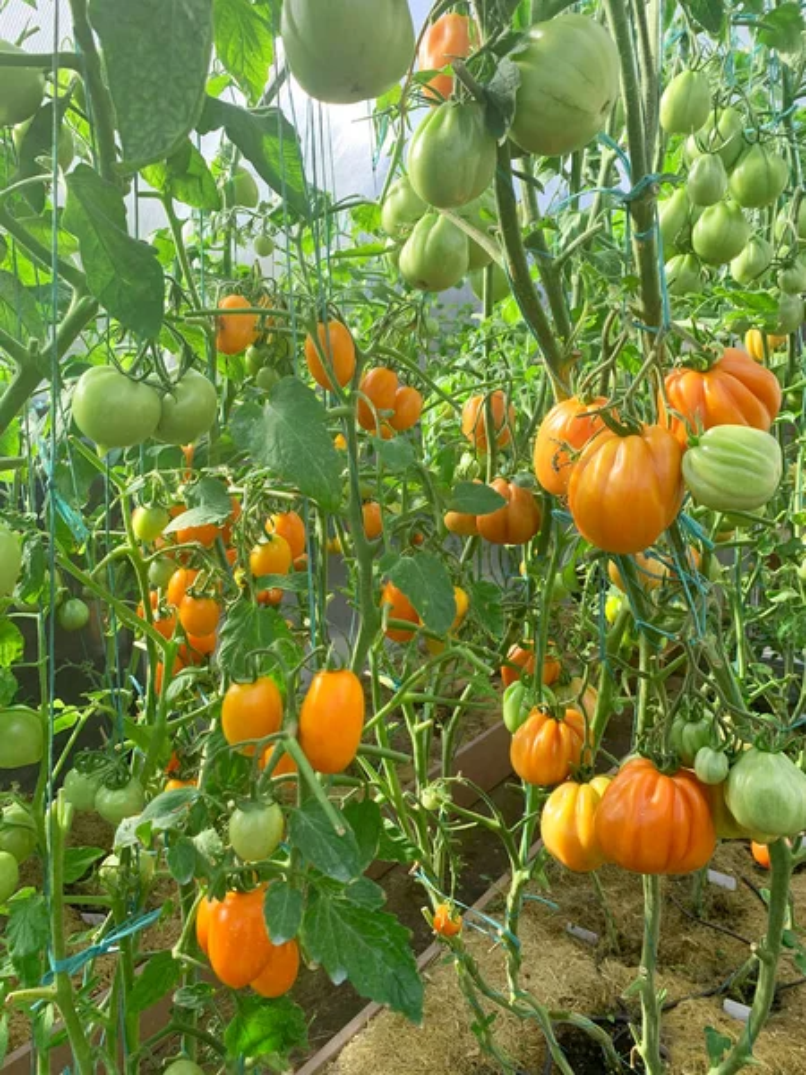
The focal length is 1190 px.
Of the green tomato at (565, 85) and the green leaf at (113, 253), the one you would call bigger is the green leaf.
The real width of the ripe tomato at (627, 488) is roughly 7.7 centimetres.
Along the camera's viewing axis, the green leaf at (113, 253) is 73.8 centimetres out.
